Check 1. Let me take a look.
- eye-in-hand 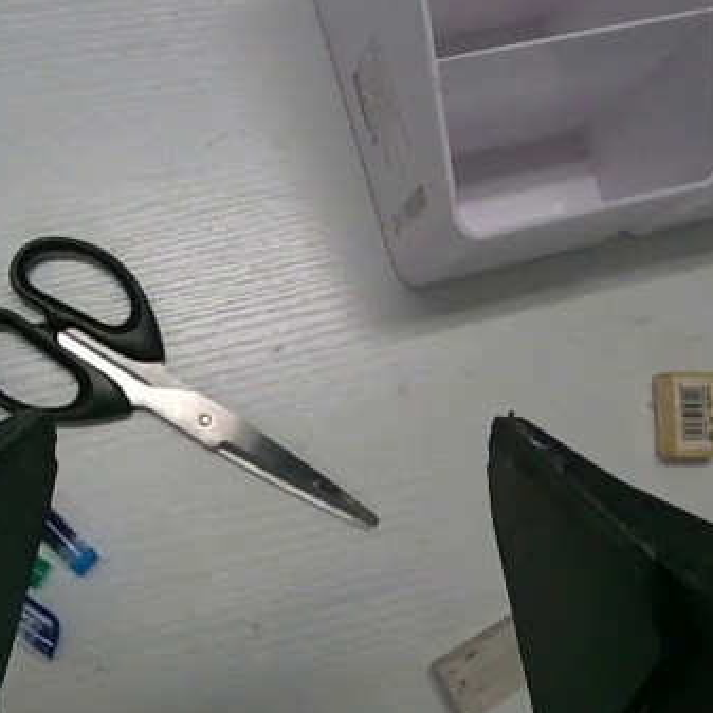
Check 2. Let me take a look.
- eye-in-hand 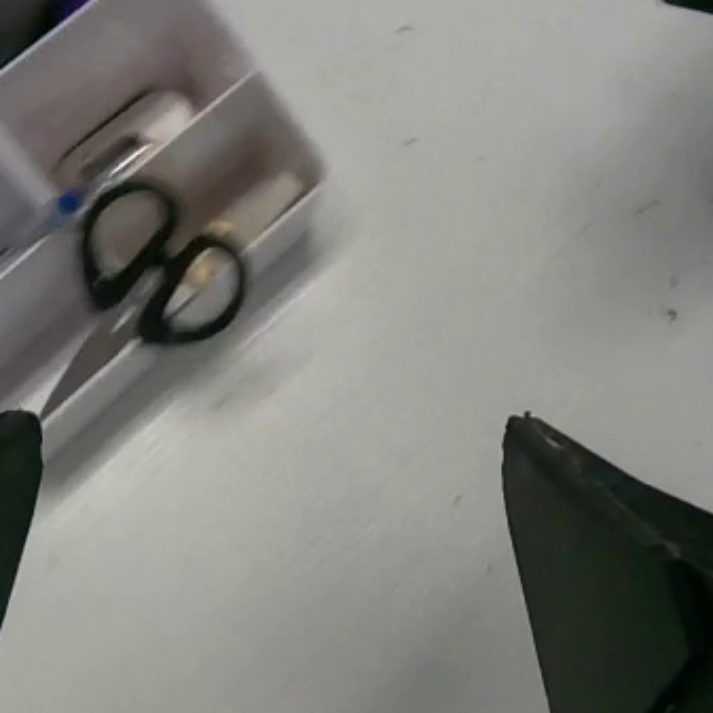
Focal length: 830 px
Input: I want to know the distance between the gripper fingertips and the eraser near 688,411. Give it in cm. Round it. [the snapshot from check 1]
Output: 22 cm.
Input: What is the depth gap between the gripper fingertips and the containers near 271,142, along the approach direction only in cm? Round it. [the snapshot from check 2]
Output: 22 cm.
